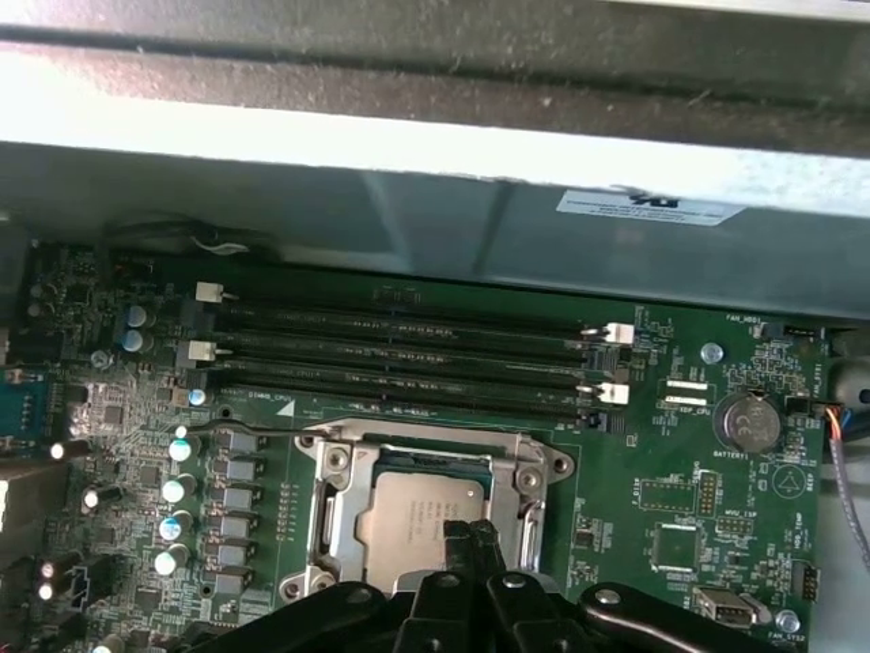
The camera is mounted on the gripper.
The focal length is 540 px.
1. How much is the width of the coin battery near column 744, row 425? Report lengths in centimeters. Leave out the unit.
2.3
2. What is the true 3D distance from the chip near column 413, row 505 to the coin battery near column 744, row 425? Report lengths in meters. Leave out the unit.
0.121
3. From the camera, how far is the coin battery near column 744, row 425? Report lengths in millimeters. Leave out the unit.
191
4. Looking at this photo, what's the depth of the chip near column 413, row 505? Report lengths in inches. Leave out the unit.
7.4
